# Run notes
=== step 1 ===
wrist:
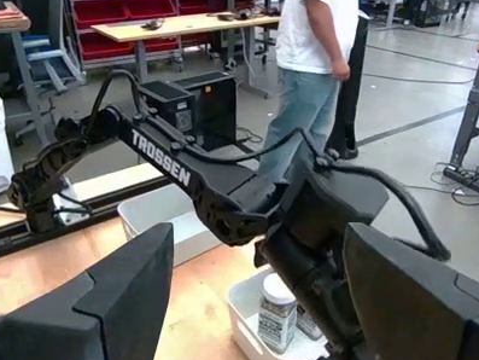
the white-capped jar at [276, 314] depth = 0.52 meters
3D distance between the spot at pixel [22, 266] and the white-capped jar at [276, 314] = 0.48 meters
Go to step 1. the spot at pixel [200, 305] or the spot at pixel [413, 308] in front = The spot at pixel [413, 308]
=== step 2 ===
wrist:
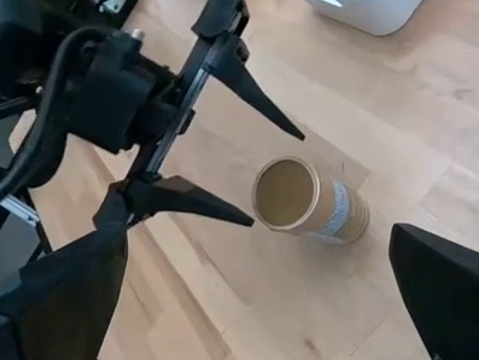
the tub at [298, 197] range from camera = 0.29 meters
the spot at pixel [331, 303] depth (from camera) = 0.37 meters
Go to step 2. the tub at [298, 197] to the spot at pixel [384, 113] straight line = 0.15 meters
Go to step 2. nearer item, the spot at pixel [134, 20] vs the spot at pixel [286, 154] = The spot at pixel [286, 154]
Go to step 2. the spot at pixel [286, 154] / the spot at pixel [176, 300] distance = 0.22 meters
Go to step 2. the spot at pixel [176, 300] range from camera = 0.48 meters
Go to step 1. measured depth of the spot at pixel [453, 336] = 0.06 meters
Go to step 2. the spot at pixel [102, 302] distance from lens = 0.09 meters
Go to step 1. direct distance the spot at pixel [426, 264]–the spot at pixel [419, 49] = 6.03 meters
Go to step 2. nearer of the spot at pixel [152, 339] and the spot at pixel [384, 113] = The spot at pixel [384, 113]
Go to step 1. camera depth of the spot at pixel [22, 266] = 0.69 meters
